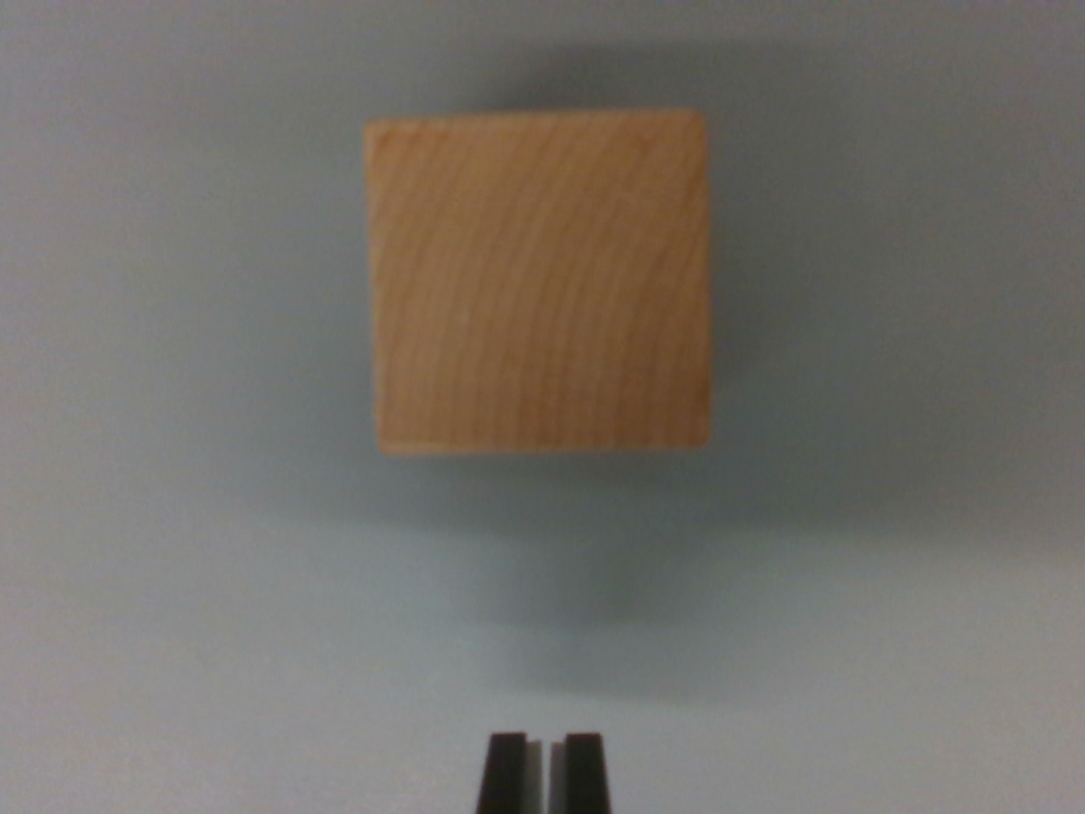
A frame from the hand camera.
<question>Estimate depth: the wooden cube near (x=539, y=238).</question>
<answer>134 mm.</answer>
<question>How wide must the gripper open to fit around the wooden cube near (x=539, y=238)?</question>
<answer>44 mm.</answer>
